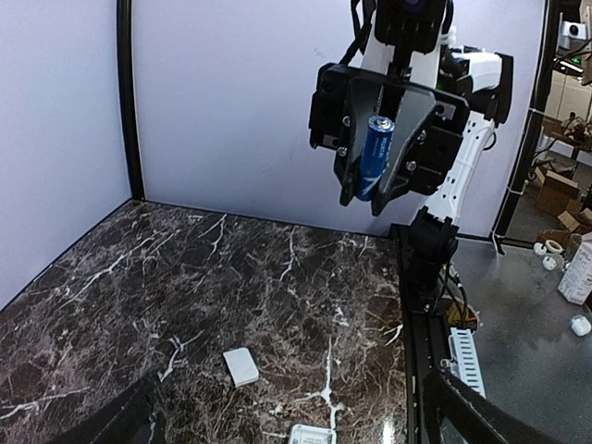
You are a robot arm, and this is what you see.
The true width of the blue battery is 1.0 cm.
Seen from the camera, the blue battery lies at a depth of 11.3 cm.
